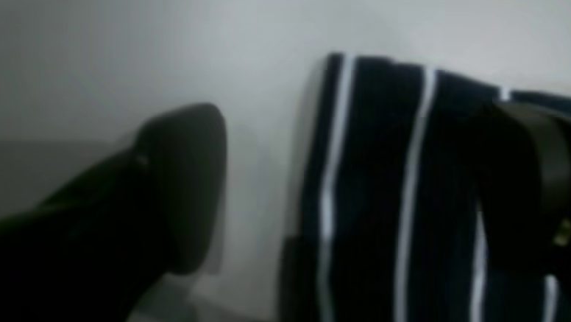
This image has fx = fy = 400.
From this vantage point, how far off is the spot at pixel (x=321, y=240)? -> about 11.0 cm
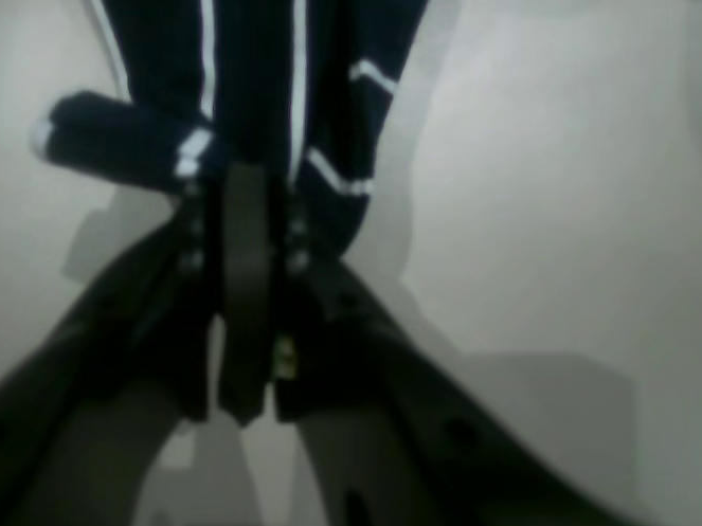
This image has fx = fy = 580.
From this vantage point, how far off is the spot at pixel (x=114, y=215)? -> about 16.3 cm
